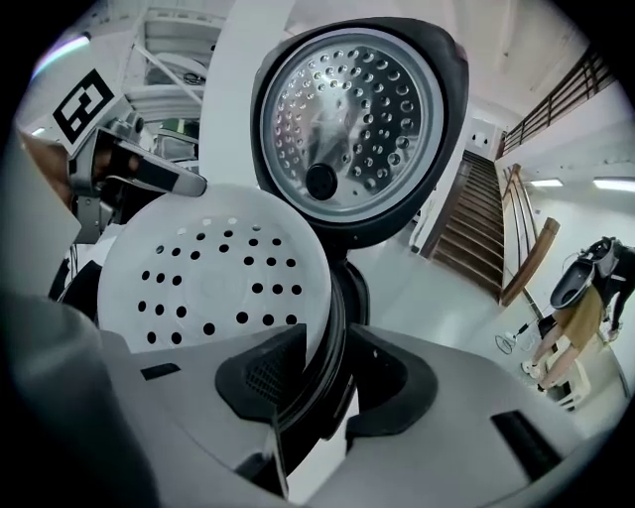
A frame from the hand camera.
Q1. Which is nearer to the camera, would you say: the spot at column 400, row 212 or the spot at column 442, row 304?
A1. The spot at column 400, row 212.

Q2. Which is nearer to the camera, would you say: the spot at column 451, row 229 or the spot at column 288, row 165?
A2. The spot at column 288, row 165.

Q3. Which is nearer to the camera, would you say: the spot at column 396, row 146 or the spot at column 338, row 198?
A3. The spot at column 396, row 146.

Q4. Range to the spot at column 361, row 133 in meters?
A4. 0.125m.

